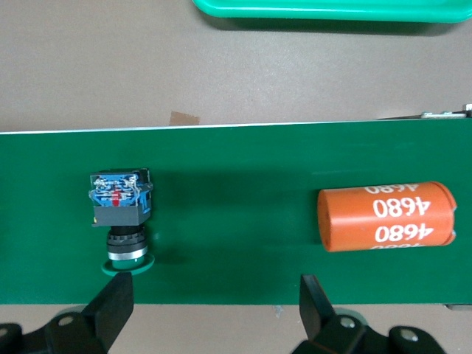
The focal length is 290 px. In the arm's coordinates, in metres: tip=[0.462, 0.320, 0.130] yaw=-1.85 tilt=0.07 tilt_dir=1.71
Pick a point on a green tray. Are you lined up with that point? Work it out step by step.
Green tray: pixel (233, 235)
Going straight down, the gripper lands at: (228, 241)
Error right in the picture: about 0.004 m
Error up in the picture: about 0.005 m
Picture right, in the arm's axes = (cos(yaw), sin(yaw)) = (cos(-1.85), sin(-1.85)) = (-0.276, -0.961)
Picture up, in the arm's axes = (-sin(yaw), cos(yaw)) = (0.961, -0.276)
Move = error right * picture right + error up * picture up = 0.004 * (-0.276, -0.961) + 0.005 * (0.961, -0.276) = (0.004, -0.005) m
Goal = tip + move = (0.462, 0.320) + (0.004, -0.005) = (0.466, 0.315) m
Length of the move = sqrt(0.004^2 + (-0.005)^2) = 0.006 m
Lined up (within 0.02 m)? 0.006 < 0.02, so yes
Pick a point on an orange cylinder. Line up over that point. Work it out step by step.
Orange cylinder: pixel (411, 214)
Going straight down, the gripper lands at: (228, 241)
Error right in the picture: about 0.124 m
Error up in the picture: about 0.030 m
Picture right, in the arm's axes = (cos(yaw), sin(yaw)) = (cos(-1.85), sin(-1.85)) = (-0.276, -0.961)
Picture up, in the arm's axes = (-sin(yaw), cos(yaw)) = (0.961, -0.276)
Move = error right * picture right + error up * picture up = 0.124 * (-0.276, -0.961) + 0.030 * (0.961, -0.276) = (-0.005, -0.127) m
Goal = tip + move = (0.462, 0.320) + (-0.005, -0.127) = (0.457, 0.193) m
Length of the move = sqrt((-0.005)^2 + (-0.127)^2) = 0.127 m
Lined up before the move (within 0.02 m)? 0.127 >= 0.02, so no
